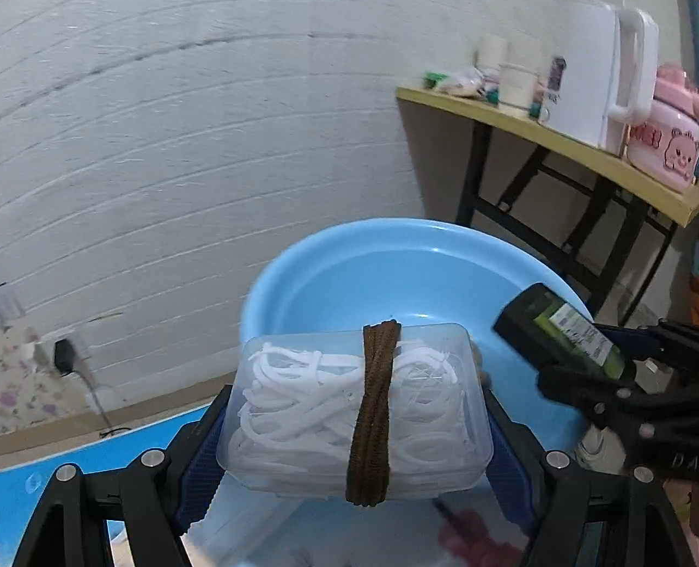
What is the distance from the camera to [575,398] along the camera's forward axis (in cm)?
12.3

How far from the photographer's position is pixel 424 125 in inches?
27.33

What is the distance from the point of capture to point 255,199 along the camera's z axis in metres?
0.622

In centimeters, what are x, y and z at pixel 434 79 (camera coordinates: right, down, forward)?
(17.4, -42.7, 58.8)

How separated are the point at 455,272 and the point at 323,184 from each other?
0.437 m

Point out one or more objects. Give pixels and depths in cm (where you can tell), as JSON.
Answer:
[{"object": "blue basin", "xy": [329, 284], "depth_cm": 28.9}, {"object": "clear plastic box", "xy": [351, 404]}]

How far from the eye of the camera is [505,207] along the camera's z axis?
675 millimetres

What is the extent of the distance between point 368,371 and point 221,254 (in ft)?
2.045

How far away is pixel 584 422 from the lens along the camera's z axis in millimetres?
136

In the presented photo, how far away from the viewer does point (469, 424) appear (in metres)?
0.085

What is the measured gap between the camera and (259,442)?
0.084 metres

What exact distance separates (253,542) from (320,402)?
15.5 cm

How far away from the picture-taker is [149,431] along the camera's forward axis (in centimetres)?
22.4

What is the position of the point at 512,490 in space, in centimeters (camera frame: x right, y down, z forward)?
(4.1, 5.2, 6.5)

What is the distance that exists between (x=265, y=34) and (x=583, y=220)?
26.24 inches

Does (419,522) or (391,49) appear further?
(391,49)

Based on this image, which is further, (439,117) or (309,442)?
(439,117)

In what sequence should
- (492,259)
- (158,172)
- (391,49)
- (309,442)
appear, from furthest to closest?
(391,49), (158,172), (492,259), (309,442)
